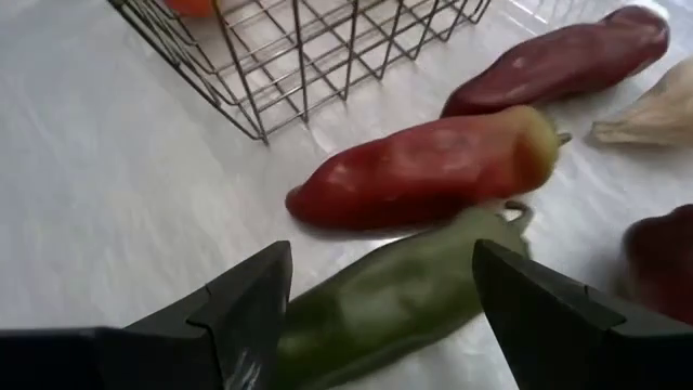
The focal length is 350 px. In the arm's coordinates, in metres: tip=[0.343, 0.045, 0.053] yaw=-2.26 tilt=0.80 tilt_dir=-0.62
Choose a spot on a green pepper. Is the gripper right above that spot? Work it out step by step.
Green pepper: at (395, 293)
Spot straight below the gripper: (378, 275)
Gap right in the image ≈ 0.006 m
Gap up in the image ≈ -0.007 m
Image right, in the arm's axes = (cos(yaw), sin(yaw)) = (cos(-2.26), sin(-2.26)) = (-0.636, -0.772)
Image up, in the arm's axes = (-sin(yaw), cos(yaw)) = (0.772, -0.636)
Move = gap right × image right + gap up × image up = 0.006 × (-0.636, -0.772) + (-0.007) × (0.772, -0.636) = (-0.009, 0.000) m
New position = tip + move = (0.343, 0.045) + (-0.009, 0.000) = (0.334, 0.045) m
Distance to move = √((-0.009)² + 0.000²) = 0.009 m
Lined up (within 0.02 m)? 0.009 < 0.02, so yes
